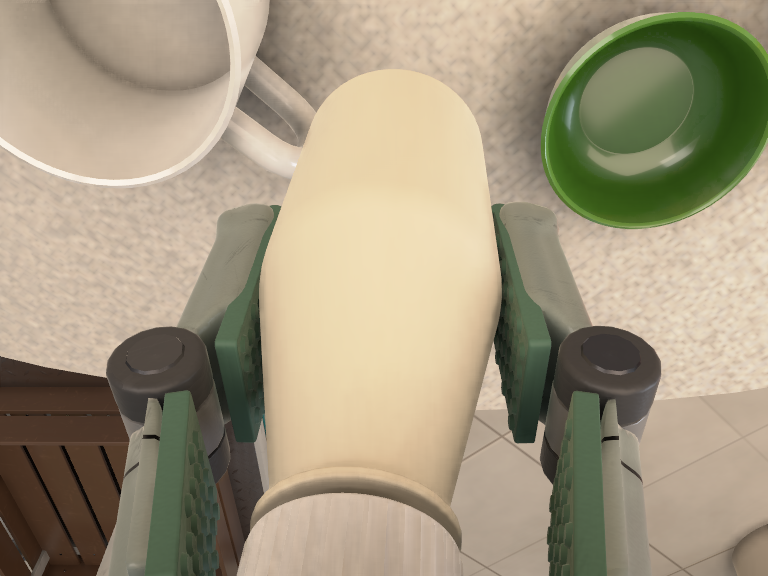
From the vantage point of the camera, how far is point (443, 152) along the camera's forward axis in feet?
0.418

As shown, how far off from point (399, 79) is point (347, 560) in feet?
0.368

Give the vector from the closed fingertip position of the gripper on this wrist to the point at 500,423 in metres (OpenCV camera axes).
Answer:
(0.261, 0.303, 1.380)

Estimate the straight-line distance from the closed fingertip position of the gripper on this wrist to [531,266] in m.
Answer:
0.031

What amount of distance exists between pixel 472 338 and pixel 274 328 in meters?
0.030

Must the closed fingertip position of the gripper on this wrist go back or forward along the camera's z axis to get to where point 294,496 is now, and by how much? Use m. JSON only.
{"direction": "back", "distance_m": 0.059}

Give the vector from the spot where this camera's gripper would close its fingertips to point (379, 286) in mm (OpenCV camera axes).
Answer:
(-1, -1, -40)

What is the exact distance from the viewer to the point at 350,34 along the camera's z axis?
0.258m

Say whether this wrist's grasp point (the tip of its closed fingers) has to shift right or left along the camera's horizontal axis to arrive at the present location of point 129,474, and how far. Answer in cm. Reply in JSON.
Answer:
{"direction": "left", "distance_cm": 3.6}

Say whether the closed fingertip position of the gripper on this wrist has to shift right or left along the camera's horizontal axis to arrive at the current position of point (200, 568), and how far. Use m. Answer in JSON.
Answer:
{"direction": "left", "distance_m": 0.024}

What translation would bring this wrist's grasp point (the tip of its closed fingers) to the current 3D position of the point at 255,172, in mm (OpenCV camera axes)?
(-56, -50, 157)

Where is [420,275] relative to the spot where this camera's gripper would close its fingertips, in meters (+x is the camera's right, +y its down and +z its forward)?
(0.005, -0.002, -0.037)

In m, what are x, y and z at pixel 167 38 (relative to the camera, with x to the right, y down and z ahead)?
(-0.081, -0.094, 0.254)

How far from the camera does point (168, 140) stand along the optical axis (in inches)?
9.05

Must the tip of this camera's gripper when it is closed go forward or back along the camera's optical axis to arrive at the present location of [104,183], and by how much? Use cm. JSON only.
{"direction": "forward", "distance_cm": 7.6}

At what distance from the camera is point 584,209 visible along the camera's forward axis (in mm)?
263

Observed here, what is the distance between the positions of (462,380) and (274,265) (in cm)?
3.7

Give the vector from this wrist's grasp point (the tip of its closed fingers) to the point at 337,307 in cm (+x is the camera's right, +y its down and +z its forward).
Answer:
(-0.7, 0.2, -4.2)

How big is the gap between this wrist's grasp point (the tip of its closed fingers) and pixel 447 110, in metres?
0.042

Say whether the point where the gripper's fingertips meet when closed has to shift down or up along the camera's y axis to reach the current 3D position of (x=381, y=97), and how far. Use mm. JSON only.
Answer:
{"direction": "up", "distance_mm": 41}
